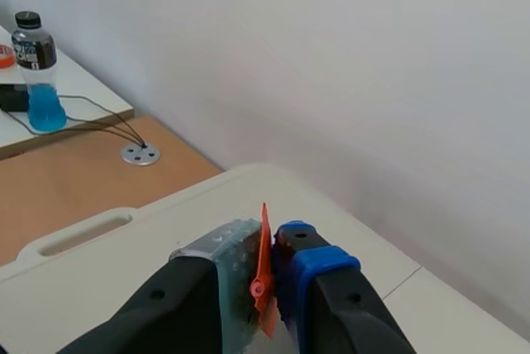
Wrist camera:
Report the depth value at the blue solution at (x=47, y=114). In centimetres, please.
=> 96 centimetres, roughly.
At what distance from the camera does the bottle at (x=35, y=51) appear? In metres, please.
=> The depth is 0.86 metres.
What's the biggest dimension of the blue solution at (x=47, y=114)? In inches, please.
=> Maybe 4 inches.
